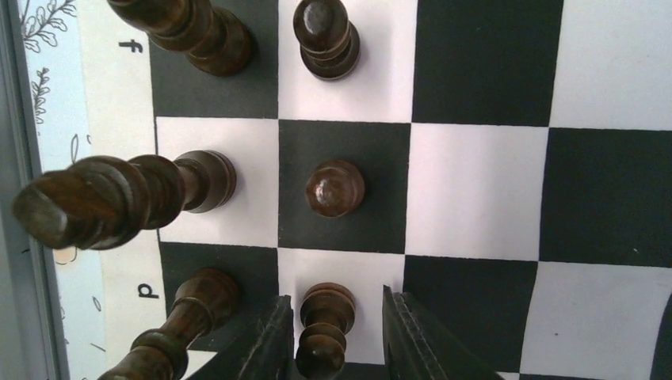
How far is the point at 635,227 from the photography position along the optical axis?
0.305 feet

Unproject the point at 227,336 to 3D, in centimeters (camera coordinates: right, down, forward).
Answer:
(-3.5, 4.6, 10.8)

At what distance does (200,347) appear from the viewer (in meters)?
0.109

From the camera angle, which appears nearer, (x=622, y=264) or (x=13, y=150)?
(x=622, y=264)

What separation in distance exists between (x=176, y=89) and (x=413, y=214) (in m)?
0.077

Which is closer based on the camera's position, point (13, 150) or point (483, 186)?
point (483, 186)

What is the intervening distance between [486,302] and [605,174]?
0.048 meters

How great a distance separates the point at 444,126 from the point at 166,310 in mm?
102

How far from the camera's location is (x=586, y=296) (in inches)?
3.82

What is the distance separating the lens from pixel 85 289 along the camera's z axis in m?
0.110

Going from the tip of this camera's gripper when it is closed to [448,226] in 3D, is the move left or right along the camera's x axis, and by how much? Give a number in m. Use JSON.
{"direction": "right", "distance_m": 0.030}

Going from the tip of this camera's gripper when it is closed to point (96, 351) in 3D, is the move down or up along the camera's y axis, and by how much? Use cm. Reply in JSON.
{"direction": "down", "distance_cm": 1.9}

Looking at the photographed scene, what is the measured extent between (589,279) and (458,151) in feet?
0.174

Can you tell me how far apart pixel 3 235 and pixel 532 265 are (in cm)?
17.3

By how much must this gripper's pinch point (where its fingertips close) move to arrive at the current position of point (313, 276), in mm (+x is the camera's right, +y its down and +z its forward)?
(-9, -9, 6)

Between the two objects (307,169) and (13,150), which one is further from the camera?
(13,150)

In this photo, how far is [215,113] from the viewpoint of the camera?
9.7 centimetres

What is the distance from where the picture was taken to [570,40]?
8.7cm

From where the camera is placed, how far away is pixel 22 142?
0.119 metres

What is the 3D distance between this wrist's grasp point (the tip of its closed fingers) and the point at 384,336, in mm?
14

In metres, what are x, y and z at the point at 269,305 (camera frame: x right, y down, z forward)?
(-0.017, 0.028, 0.084)

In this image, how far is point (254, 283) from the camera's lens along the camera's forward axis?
10.4cm

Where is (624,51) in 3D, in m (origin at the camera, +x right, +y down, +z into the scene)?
(0.074, -0.036, 0.087)

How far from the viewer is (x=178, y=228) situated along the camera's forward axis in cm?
10.2

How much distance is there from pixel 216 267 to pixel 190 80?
0.056 meters
